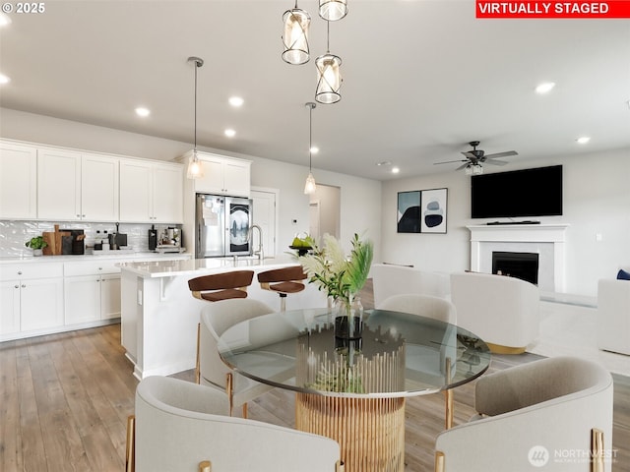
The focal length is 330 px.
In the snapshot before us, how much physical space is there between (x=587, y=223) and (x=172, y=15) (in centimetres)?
726

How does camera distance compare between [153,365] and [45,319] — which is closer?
[153,365]

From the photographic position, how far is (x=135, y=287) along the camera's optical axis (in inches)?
115

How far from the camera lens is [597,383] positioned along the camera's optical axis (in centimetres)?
104

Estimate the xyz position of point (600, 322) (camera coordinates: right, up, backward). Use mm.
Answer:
(2995, -902, -3432)

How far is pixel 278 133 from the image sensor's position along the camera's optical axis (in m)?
4.95

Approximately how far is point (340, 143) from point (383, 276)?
246cm

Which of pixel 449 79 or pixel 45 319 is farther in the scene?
pixel 45 319

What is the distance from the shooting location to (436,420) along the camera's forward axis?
2.15 m

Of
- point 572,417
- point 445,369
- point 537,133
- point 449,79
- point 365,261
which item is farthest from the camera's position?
point 537,133

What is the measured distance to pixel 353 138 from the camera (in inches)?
204

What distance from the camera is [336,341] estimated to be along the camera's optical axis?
4.99ft

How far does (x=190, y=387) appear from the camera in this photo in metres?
1.18

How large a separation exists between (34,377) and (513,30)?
468 cm

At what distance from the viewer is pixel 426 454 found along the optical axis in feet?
5.94

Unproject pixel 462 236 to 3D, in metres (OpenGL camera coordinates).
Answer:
(3.50, -0.01, -7.78)

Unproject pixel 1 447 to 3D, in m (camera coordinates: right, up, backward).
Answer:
(-1.77, -1.20, -1.85)

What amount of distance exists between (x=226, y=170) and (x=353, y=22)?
3425mm

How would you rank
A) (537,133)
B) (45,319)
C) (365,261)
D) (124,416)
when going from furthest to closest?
(537,133) > (45,319) > (124,416) > (365,261)

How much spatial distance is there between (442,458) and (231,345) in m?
0.92

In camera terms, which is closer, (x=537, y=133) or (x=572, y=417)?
(x=572, y=417)

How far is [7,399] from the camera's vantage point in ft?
7.76

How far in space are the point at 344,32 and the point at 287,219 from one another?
15.6 ft
